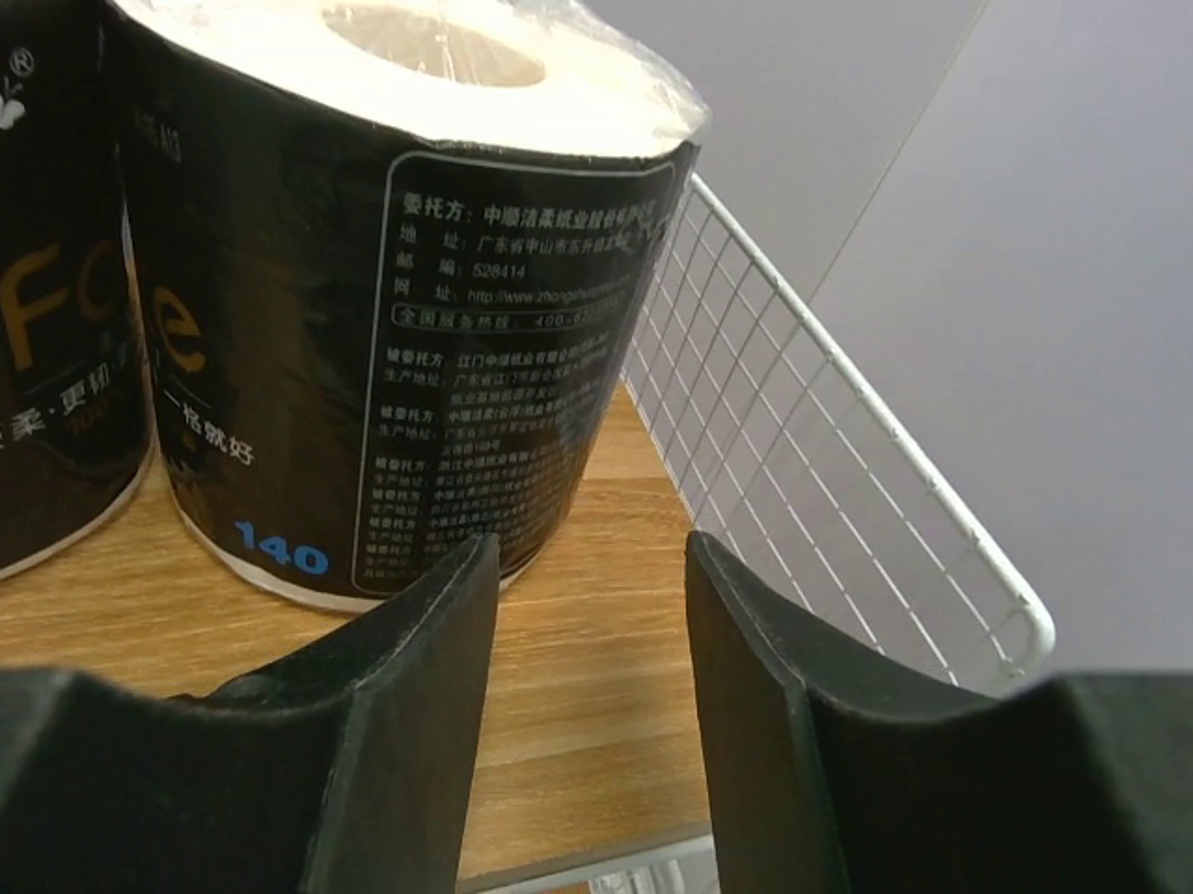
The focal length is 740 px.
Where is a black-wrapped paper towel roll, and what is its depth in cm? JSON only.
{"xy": [403, 203], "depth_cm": 9.3}
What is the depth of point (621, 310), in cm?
12.7
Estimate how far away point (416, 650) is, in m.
0.085
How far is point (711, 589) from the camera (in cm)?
11.5
